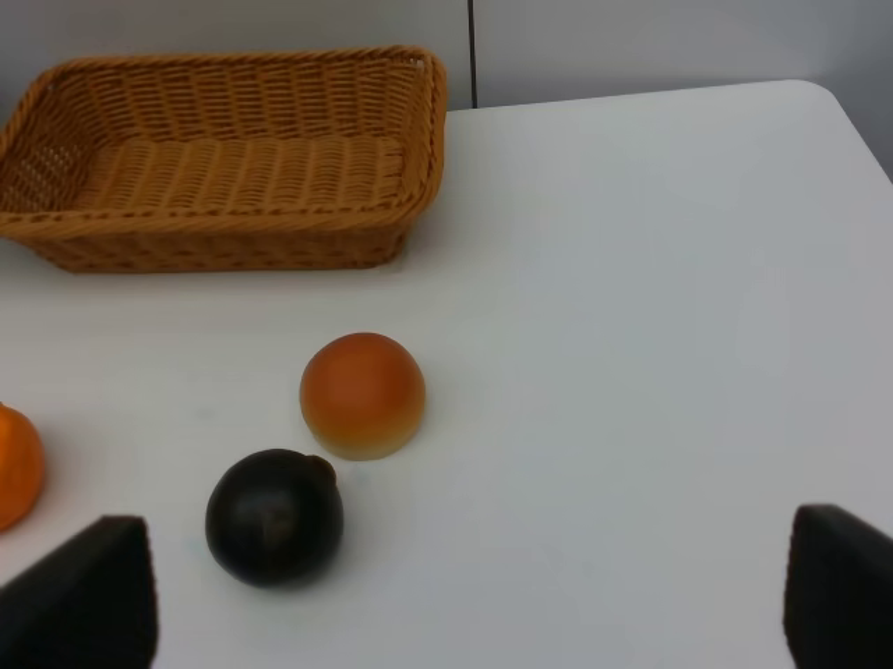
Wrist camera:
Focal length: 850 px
**On which side should I place a label so it sits over the tan basket at pixel (x=225, y=247), left or right?
[a] right
[b] left**
b

**Would nudging the camera rightward bring the tan basket at pixel (x=225, y=247) closer to the middle of the view?
[a] no
[b] yes**
a

